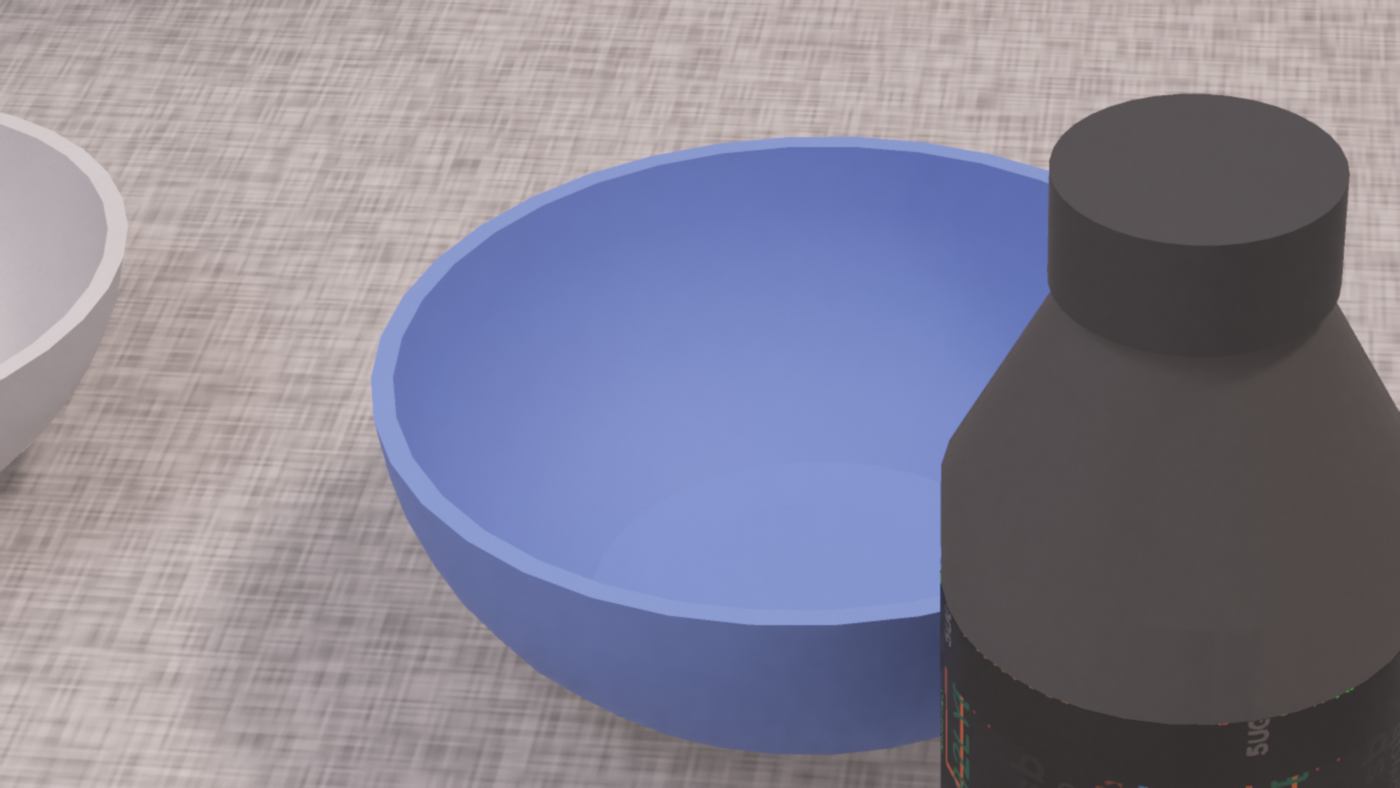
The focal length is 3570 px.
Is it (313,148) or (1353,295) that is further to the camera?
(313,148)

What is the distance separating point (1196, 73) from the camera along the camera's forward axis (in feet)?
2.068

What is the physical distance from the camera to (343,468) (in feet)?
1.773

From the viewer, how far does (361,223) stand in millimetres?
599

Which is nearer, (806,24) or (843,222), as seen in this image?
(843,222)

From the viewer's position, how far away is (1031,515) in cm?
36.5

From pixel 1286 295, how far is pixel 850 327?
184mm

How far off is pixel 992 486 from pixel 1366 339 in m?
0.203

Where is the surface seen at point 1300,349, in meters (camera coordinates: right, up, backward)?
(0.060, 0.004, -0.359)

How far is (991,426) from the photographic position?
37.3cm

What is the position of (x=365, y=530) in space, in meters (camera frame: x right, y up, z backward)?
(-0.049, -0.020, -0.527)

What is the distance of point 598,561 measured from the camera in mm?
510

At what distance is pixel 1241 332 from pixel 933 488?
172 millimetres

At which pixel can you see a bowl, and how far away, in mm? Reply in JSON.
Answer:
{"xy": [716, 426], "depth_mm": 529}

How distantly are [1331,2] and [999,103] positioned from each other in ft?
0.232

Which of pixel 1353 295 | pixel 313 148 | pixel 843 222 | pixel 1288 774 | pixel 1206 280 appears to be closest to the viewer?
pixel 1206 280

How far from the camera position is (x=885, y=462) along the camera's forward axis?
527mm

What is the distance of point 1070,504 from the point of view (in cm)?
36.2
